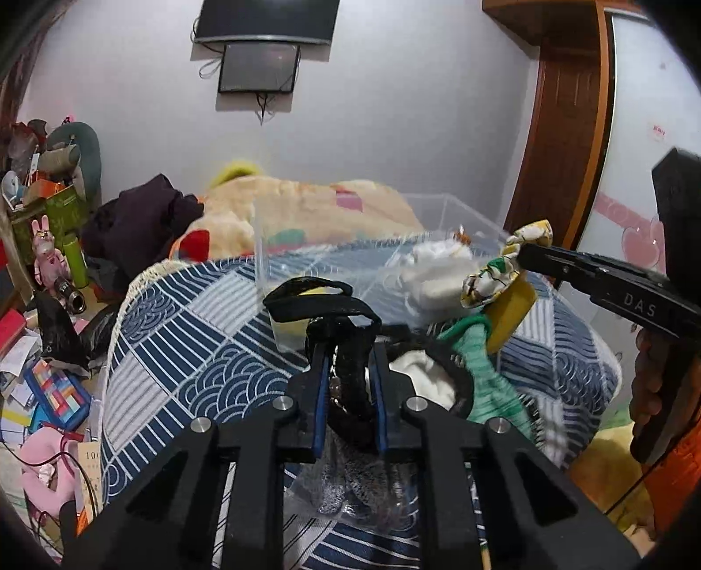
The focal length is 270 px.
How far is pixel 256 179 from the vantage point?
2.511 ft

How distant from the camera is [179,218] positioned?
1.880 ft

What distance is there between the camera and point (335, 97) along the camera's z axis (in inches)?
50.50

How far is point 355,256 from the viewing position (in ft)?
1.118

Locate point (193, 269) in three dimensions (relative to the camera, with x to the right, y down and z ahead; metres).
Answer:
(-0.196, -0.019, 0.298)

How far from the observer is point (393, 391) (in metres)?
0.088

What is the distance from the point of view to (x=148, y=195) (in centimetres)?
53.1

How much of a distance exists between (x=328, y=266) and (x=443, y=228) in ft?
0.587

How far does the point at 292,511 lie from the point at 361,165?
171.7 cm

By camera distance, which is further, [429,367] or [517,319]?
[517,319]

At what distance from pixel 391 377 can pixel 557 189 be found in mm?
2321

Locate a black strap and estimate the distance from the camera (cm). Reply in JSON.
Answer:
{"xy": [323, 302], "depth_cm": 12.4}

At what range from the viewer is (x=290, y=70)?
3.454 ft

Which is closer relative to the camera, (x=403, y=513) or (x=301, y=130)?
(x=403, y=513)

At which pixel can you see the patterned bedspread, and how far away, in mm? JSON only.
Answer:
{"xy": [196, 343], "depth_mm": 211}

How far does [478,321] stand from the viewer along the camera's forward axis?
18.2 cm

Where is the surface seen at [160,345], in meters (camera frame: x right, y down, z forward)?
(-0.175, 0.056, 0.201)

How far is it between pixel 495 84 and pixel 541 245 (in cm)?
223.7

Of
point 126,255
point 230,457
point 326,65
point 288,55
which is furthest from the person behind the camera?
point 326,65
